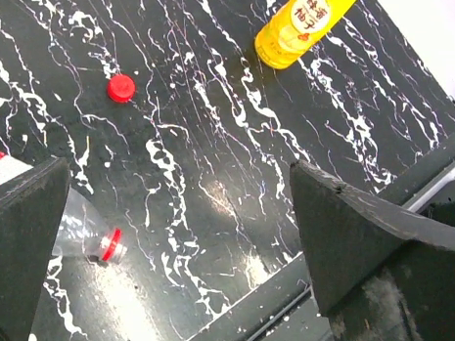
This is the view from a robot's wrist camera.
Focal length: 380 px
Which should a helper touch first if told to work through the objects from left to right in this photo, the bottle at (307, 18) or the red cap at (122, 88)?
the red cap
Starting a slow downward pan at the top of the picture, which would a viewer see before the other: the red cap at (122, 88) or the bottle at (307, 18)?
the bottle
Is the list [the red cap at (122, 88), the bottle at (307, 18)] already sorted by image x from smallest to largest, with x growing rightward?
yes
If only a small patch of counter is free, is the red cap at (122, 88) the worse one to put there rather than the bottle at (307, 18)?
no
